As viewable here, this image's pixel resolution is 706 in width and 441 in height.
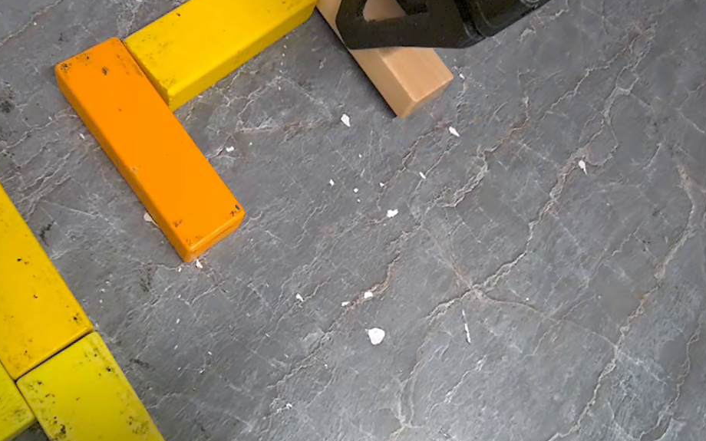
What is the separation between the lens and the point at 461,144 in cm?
27.6

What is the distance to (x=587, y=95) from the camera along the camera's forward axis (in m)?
0.326

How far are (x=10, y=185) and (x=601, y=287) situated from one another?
276 mm

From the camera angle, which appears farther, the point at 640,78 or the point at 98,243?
the point at 640,78

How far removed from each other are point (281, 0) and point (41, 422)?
0.632 feet

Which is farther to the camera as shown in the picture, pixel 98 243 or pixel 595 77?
pixel 595 77

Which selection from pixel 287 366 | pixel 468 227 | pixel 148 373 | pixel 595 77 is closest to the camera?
pixel 148 373

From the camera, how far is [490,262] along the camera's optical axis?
25.7 cm

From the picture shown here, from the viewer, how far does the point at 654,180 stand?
32.3cm

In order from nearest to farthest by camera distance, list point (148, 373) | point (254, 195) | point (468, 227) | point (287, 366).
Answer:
point (148, 373), point (287, 366), point (254, 195), point (468, 227)

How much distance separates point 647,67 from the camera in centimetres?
35.6

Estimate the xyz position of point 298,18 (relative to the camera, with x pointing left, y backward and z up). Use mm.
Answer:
(27, -251, 87)

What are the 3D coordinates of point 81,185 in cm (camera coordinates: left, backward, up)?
(10.8, -19.4, 1.3)

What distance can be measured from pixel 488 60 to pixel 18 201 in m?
0.244

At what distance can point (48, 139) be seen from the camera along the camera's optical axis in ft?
0.640

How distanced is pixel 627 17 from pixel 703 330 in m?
0.187

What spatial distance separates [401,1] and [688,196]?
0.698ft

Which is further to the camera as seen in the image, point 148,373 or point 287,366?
point 287,366

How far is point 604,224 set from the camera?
0.971 feet

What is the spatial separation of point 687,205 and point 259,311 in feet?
0.855

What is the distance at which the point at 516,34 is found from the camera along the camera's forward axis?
1.051ft

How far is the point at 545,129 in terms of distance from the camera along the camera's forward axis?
0.303 metres

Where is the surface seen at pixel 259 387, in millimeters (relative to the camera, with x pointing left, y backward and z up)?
(37, -192, -61)
